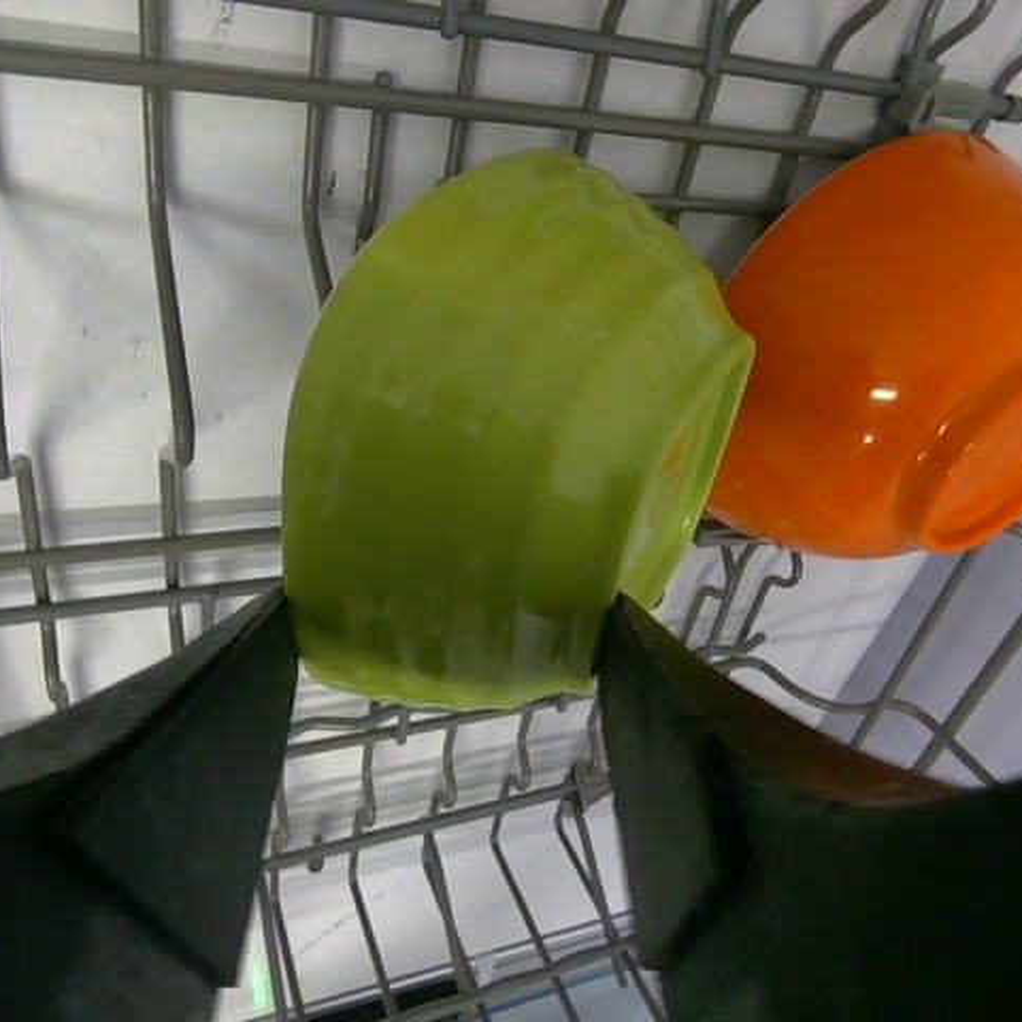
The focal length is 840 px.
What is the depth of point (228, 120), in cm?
15.3
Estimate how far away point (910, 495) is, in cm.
19.2
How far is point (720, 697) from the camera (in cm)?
9.5
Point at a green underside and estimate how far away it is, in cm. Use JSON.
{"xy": [499, 429], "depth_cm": 11.8}
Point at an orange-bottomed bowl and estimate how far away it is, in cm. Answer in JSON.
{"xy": [905, 360], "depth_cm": 17.8}
